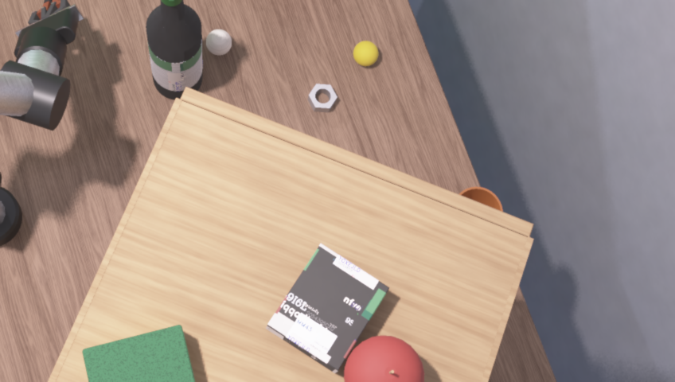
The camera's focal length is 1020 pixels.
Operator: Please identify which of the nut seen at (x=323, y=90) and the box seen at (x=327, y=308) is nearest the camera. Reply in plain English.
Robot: Between the nut seen at (x=323, y=90) and the box seen at (x=327, y=308), the lens is nearest to the box.
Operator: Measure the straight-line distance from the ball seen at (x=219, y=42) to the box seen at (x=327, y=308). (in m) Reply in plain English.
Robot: A string stretched from the ball seen at (x=219, y=42) to the box seen at (x=327, y=308) would measure 0.75m.
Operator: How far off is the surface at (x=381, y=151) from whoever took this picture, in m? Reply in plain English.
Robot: From the look of it, the surface at (x=381, y=151) is 1.58m from the camera.
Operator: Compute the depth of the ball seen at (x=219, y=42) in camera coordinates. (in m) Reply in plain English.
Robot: The camera's distance to the ball seen at (x=219, y=42) comes out to 1.55m.
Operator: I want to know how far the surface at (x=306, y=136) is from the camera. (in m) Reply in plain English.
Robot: The camera sees the surface at (x=306, y=136) at a depth of 0.97m.
